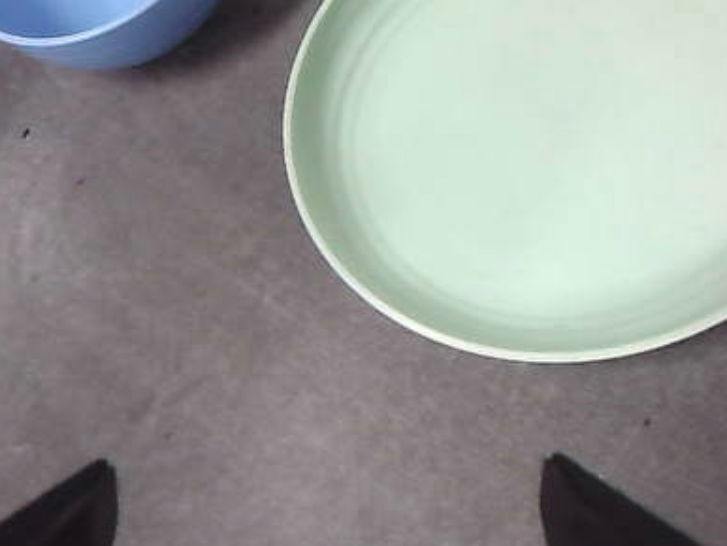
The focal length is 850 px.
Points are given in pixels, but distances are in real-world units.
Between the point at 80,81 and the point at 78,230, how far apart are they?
7.8 cm

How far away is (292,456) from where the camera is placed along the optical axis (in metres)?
0.308

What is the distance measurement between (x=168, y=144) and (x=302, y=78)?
73 millimetres

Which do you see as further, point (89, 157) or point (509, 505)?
point (89, 157)

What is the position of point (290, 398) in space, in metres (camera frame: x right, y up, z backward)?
(-0.027, -0.047, -0.316)

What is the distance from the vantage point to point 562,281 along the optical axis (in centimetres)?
30.4

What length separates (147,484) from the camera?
318 millimetres

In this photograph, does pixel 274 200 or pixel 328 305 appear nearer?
pixel 328 305

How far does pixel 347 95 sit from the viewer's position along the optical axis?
1.134ft

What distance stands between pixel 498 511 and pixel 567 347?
2.34 inches

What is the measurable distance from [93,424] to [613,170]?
0.725 feet

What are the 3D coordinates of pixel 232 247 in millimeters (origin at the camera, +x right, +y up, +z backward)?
(-53, 10, -344)

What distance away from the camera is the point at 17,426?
34.0 centimetres

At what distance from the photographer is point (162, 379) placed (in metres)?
0.332

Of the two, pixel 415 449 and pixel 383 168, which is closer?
pixel 415 449

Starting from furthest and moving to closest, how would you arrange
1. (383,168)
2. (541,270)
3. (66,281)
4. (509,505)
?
(66,281) > (383,168) > (541,270) > (509,505)

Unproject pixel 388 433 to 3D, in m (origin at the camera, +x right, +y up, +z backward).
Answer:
(0.009, -0.058, -0.303)

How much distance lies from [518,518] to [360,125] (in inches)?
6.36

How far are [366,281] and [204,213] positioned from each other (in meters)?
0.087

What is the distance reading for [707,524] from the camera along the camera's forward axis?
26.9cm

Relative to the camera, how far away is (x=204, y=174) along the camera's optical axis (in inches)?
14.19

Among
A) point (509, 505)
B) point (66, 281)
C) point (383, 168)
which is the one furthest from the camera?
point (66, 281)

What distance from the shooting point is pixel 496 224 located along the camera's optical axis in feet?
1.041
